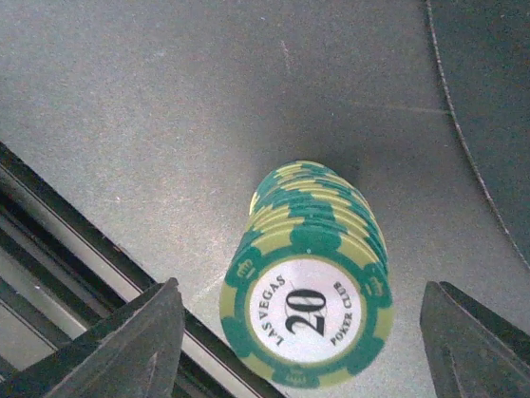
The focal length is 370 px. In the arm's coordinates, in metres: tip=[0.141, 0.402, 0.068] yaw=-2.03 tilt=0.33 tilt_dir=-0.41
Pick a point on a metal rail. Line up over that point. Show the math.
Metal rail: at (48, 257)
Spot straight below the gripper: (302, 301)
Error right in the image ~ -0.112 m
Error up in the image ~ -0.011 m (measured parallel to the ground, though from here the point appears above the landing spot)
Image right, in the arm's axes = (cos(yaw), sin(yaw)) = (cos(-2.03), sin(-2.03)) = (-0.443, -0.896)
Image up, in the arm's axes = (-sin(yaw), cos(yaw)) = (0.896, -0.443)
Move = error right * image right + error up * image up = -0.112 * (-0.443, -0.896) + (-0.011) * (0.896, -0.443) = (0.040, 0.105) m
Target = tip + move = (0.141, 0.402) + (0.040, 0.105) = (0.181, 0.507) m
Length of the move = sqrt(0.040**2 + 0.105**2) = 0.112 m
Lined up before moving (within 0.02 m)? 0.112 >= 0.02, so no
